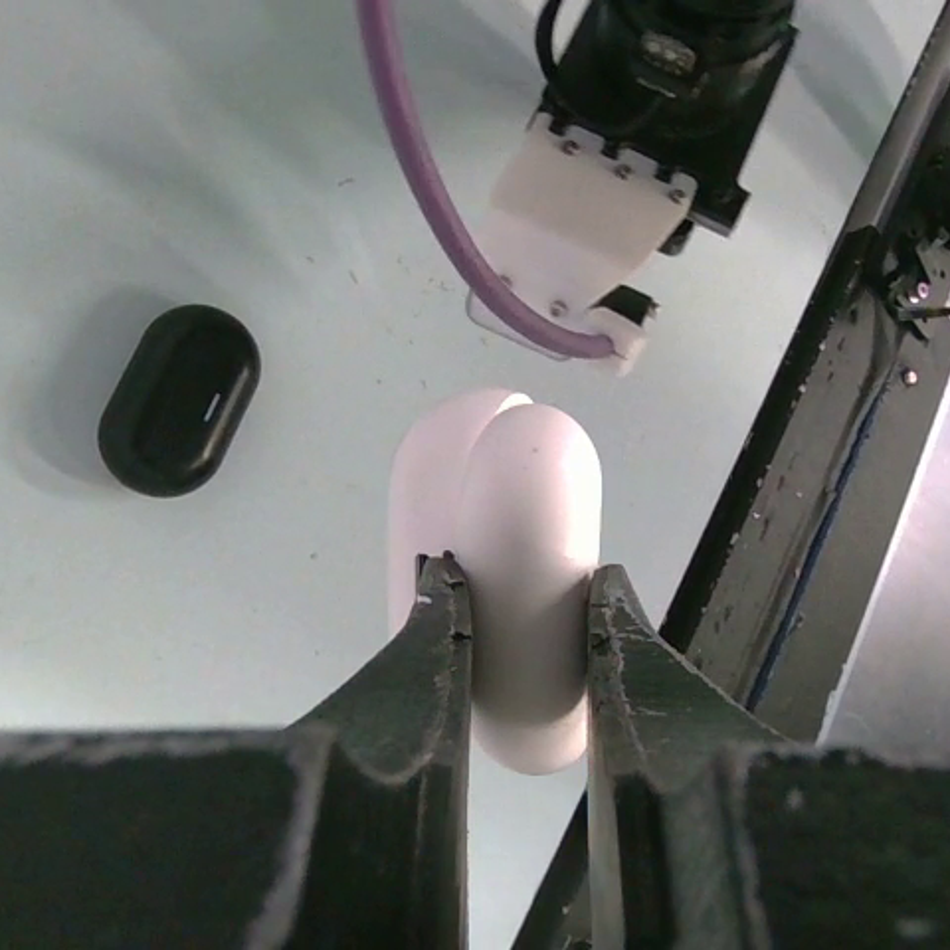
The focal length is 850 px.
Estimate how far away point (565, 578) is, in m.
0.13
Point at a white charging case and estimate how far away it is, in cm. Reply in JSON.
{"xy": [499, 477], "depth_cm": 13.4}
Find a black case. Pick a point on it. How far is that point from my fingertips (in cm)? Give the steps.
Where the fingertips would meet: pixel (543, 585), depth ~ 14.9 cm
Black case: pixel (179, 396), depth ~ 27.8 cm
Ahead = object depth - fingertip depth = 27.8 - 14.9 = 12.9 cm
Right of the fingertips ~ -12.1 cm
Down from the fingertips ~ -4.5 cm
Distance = sqrt(ahead**2 + right**2 + down**2) = sqrt(12.9**2 + (-12.1)**2 + (-4.5)**2) = 18.3 cm
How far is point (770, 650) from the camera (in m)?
0.47
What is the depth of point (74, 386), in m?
0.28
